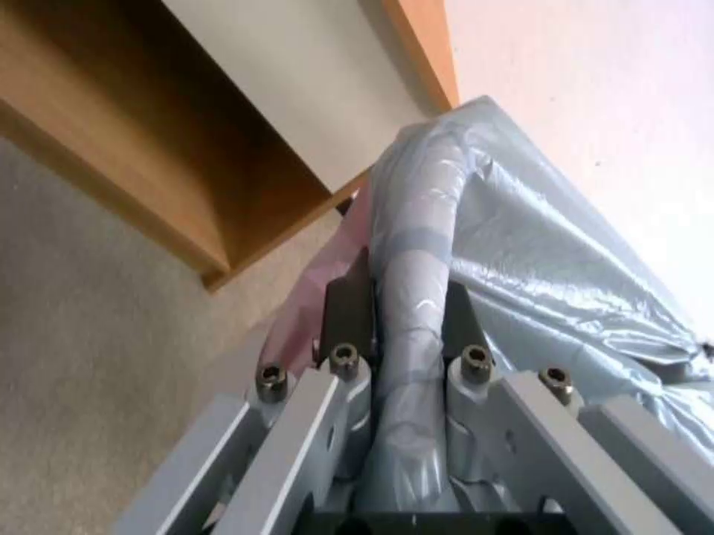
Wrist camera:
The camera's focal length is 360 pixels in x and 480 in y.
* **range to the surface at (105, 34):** 47.4 centimetres
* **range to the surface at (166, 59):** 54.4 centimetres
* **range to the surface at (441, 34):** 38.3 centimetres
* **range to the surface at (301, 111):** 35.7 centimetres
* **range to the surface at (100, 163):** 43.2 centimetres
